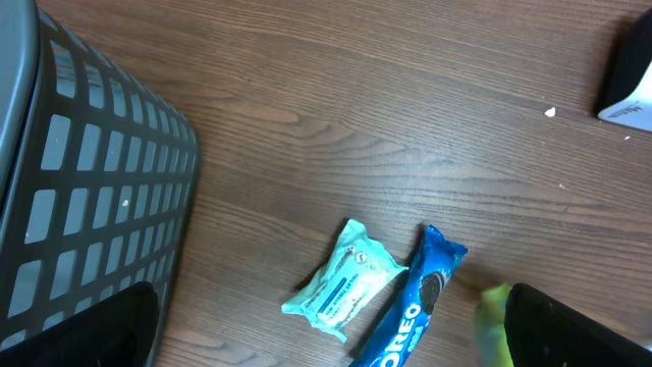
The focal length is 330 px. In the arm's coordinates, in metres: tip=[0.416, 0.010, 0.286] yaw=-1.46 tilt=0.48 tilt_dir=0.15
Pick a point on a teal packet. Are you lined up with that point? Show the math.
Teal packet: pixel (361, 269)
Going straight down, the gripper lands at: (332, 218)
Offset right in the image ≈ 0.031 m
Offset up in the image ≈ -0.052 m
Image right, in the arm's axes = (cos(yaw), sin(yaw)) = (cos(-1.46), sin(-1.46)) = (0.111, -0.994)
Image up, in the arm's axes = (-sin(yaw), cos(yaw)) = (0.994, 0.111)
Move = offset right × image right + offset up × image up = 0.031 × (0.111, -0.994) + (-0.052) × (0.994, 0.111) = (-0.048, -0.037) m
Target = tip + move = (0.416, 0.010) + (-0.048, -0.037) = (0.368, -0.027) m
Length of the move = √((-0.048)² + (-0.037)²) = 0.061 m
Lined up (within 0.02 m)? 0.061 ≥ 0.02, so no
